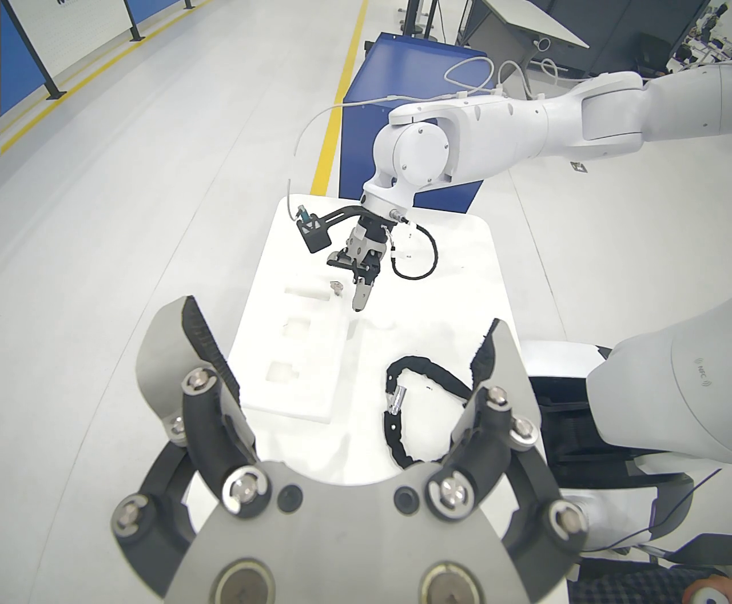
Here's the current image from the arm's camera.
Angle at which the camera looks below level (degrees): 57
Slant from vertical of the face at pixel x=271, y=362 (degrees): 88
